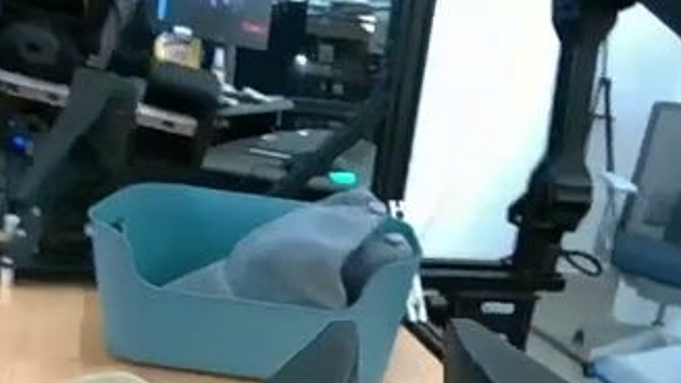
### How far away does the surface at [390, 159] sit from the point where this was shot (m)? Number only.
0.807

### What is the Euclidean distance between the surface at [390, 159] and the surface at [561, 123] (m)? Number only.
0.246

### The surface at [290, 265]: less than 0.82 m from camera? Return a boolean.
true

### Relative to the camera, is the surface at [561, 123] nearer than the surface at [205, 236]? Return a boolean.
false

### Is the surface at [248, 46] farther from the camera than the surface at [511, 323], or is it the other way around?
surface at [248, 46]

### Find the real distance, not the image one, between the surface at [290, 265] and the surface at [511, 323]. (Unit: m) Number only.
0.488

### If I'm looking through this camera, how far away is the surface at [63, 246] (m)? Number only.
0.721

